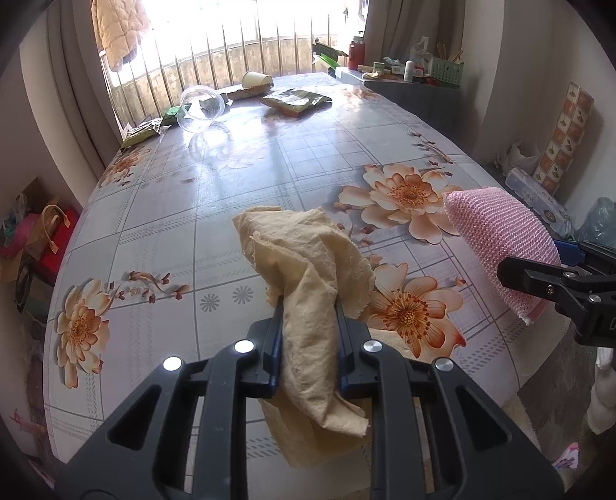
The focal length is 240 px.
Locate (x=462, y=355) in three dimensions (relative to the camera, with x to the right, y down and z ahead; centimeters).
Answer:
(9.9, 7.2, 11.8)

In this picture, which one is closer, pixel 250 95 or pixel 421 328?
pixel 421 328

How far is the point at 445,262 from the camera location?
0.536ft

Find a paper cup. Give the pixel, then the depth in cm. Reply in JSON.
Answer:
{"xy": [256, 79], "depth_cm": 60.3}

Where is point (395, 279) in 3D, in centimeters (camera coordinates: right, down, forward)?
(6.1, 2.5, 15.9)

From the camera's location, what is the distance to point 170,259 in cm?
17.9

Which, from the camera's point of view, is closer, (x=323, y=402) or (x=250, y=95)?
(x=323, y=402)

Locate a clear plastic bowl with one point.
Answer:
(202, 109)

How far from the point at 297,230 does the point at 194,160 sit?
0.787 ft

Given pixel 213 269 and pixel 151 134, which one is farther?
pixel 151 134

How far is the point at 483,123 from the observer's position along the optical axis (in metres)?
0.882

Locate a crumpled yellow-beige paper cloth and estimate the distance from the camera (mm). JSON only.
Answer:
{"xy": [308, 269], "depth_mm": 107}

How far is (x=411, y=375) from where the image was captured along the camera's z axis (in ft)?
0.209

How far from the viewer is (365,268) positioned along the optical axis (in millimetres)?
136

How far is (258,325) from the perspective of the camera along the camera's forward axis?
91 mm

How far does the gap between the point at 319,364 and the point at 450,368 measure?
0.045 meters

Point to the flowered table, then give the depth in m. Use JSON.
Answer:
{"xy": [173, 215], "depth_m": 0.213}

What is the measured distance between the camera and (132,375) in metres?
0.114

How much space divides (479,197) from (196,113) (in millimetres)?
404

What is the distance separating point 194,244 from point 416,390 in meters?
0.191

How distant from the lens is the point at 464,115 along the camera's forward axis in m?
0.981
